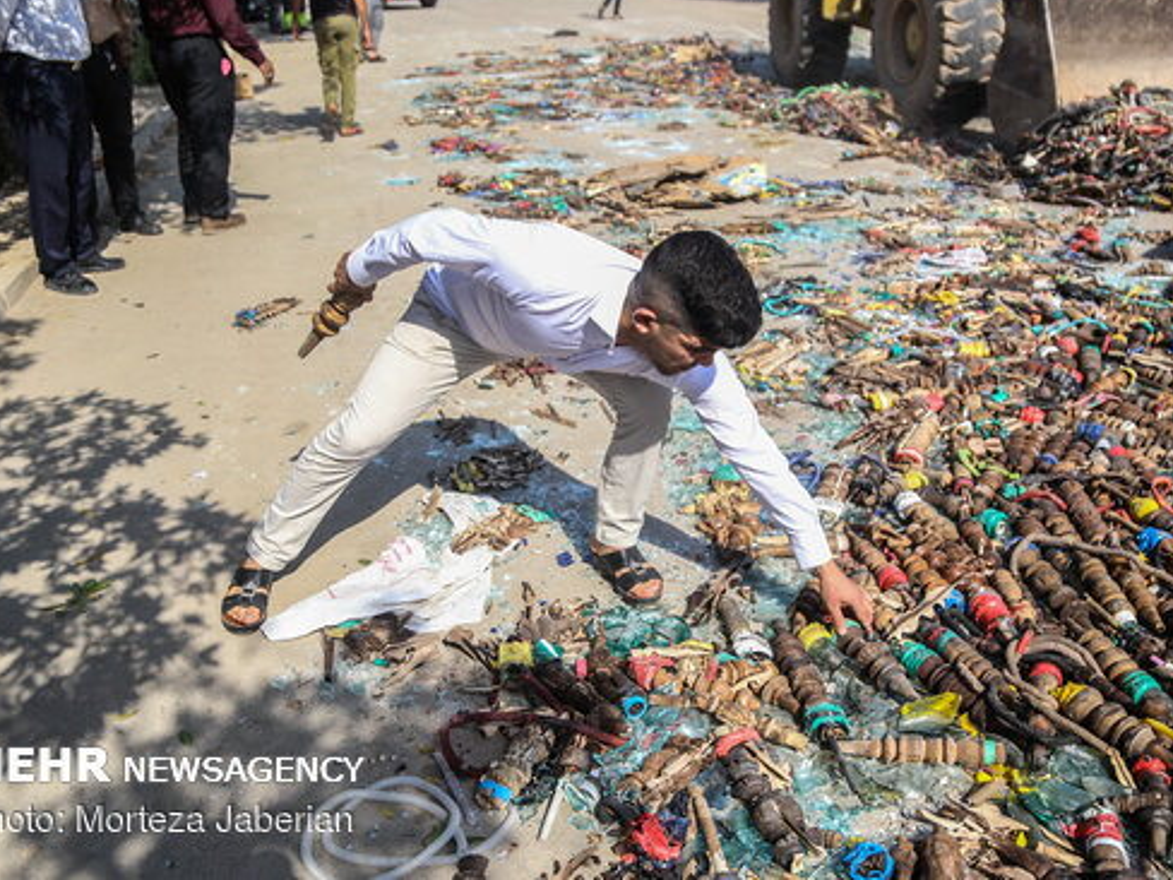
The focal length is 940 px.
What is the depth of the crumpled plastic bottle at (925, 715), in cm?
283.2
